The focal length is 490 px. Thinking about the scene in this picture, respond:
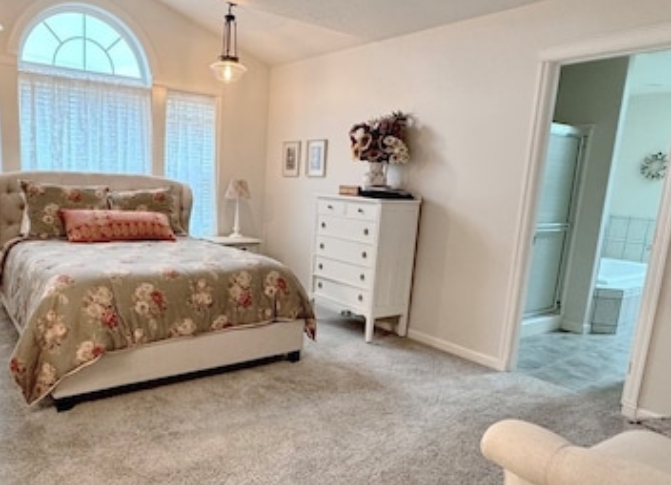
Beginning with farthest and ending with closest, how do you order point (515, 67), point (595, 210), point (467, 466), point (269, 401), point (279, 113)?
1. point (279, 113)
2. point (595, 210)
3. point (515, 67)
4. point (269, 401)
5. point (467, 466)

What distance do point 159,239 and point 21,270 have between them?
1.11 m

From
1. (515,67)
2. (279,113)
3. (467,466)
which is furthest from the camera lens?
(279,113)

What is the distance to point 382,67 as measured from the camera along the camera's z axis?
4.29m

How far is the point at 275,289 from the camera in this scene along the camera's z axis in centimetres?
313

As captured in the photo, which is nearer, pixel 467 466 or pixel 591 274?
pixel 467 466

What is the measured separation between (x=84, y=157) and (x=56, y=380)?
2755mm

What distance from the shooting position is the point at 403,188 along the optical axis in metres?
4.21

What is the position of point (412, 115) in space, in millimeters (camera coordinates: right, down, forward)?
(562, -1002, 4067)

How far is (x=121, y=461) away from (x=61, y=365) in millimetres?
600

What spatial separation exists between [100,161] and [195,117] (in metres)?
1.11

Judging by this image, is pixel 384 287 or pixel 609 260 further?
pixel 609 260

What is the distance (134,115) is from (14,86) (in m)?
1.07

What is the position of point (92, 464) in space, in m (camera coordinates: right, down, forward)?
(-1.07, 0.97, 1.95)

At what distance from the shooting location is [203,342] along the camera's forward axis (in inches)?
112

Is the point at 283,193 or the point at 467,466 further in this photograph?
the point at 283,193

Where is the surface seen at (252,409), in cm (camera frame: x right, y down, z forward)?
(-48, 92, 261)

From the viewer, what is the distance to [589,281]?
4671 millimetres

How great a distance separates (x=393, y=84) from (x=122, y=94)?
252 centimetres

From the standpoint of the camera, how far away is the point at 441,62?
3.86 metres

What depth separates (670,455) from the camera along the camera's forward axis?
163cm

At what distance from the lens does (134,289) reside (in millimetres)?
2573

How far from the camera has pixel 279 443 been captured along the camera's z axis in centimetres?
231
